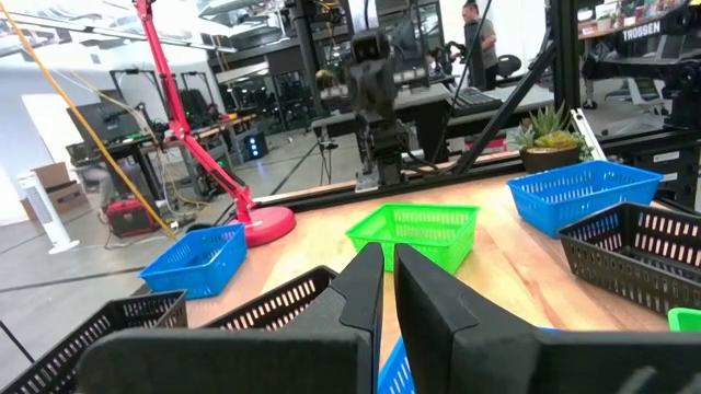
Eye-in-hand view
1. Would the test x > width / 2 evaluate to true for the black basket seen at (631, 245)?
Yes
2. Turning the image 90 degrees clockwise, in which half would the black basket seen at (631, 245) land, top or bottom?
Bottom
